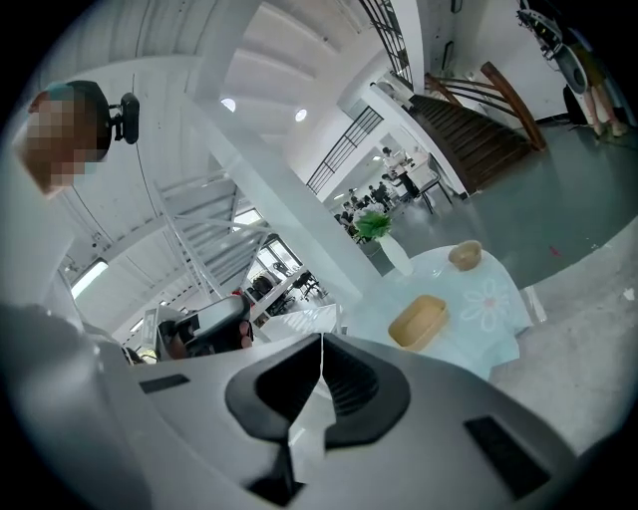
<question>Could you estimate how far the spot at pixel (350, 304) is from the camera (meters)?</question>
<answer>0.851 meters</answer>
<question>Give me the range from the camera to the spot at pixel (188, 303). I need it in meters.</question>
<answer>3.073 meters</answer>
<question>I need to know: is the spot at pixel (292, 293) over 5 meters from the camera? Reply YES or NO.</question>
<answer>NO</answer>
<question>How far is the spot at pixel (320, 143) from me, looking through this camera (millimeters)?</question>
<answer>5026 millimeters</answer>
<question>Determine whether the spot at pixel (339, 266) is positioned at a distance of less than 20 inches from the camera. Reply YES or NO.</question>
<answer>NO</answer>
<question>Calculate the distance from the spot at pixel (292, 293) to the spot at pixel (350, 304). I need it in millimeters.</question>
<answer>3228 millimeters</answer>
